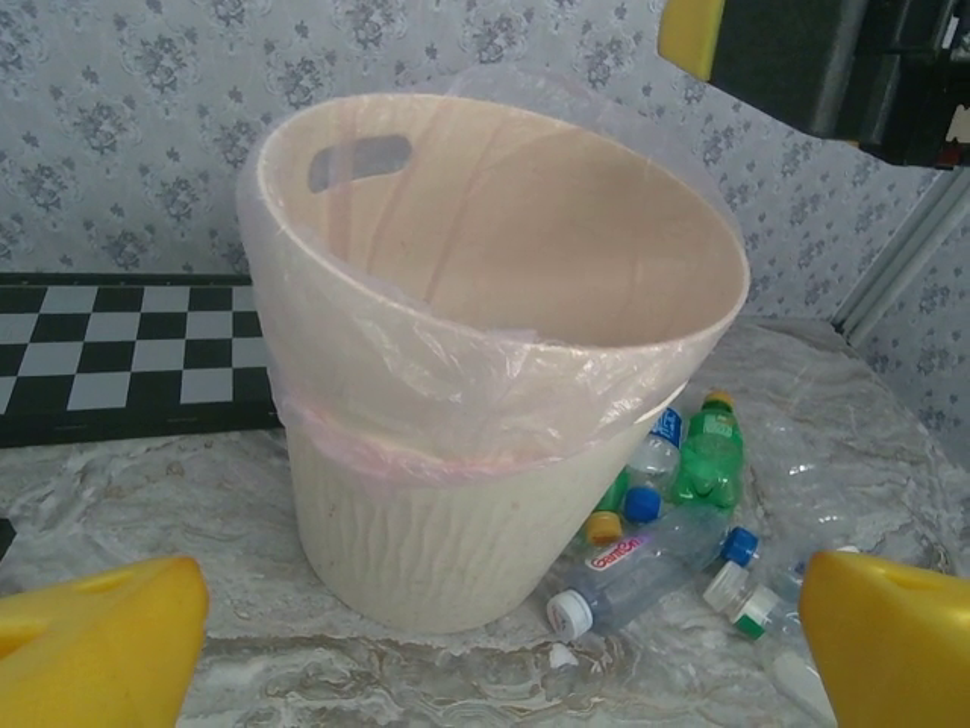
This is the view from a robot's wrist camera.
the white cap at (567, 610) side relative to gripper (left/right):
right
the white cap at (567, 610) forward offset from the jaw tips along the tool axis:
24 cm
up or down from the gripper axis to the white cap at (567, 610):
down
